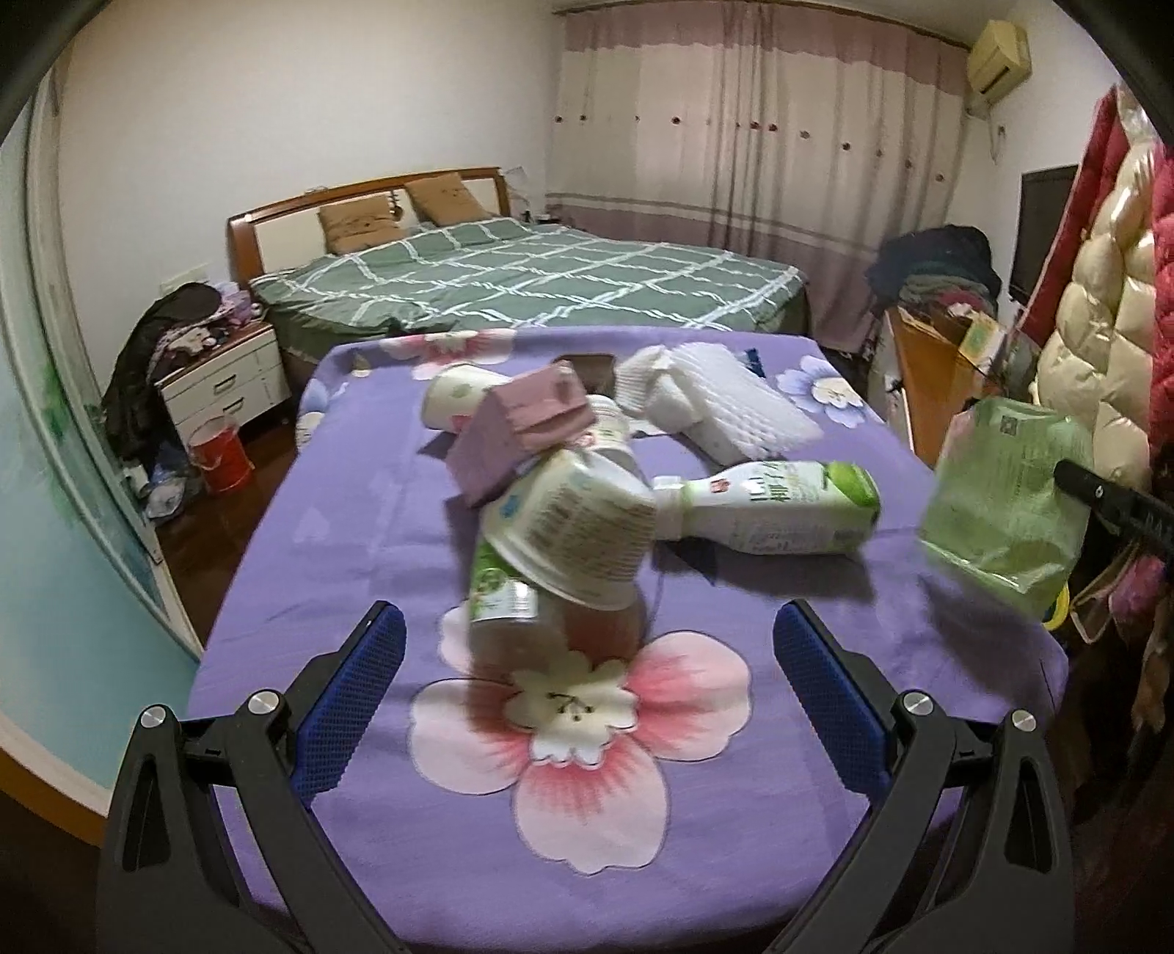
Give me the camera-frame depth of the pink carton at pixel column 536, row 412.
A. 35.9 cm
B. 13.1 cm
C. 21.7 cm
C. 21.7 cm

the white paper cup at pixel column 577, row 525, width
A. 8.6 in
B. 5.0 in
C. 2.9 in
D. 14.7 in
C. 2.9 in

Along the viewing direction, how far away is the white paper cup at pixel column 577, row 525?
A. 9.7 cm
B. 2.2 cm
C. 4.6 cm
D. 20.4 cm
D. 20.4 cm

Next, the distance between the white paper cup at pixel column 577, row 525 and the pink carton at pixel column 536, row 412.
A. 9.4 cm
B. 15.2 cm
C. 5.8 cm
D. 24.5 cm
C. 5.8 cm

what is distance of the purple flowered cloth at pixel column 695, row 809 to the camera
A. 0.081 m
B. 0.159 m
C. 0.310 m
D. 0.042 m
B. 0.159 m

